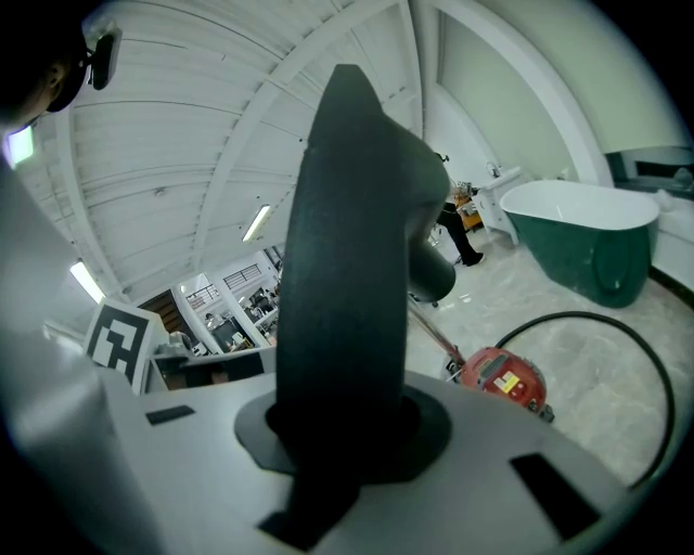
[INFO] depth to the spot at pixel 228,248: 358 cm
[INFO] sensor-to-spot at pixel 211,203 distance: 192 cm
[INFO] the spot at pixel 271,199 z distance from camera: 315 cm
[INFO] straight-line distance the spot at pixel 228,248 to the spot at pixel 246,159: 258 cm
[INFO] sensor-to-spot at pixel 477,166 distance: 194 cm
